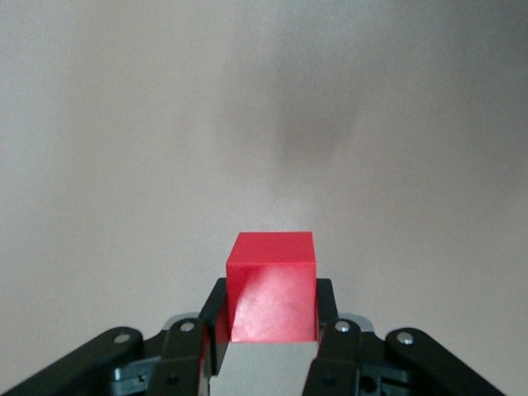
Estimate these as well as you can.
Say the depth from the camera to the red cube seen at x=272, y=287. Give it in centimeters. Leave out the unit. 13.6
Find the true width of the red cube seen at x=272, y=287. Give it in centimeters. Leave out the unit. 3.5
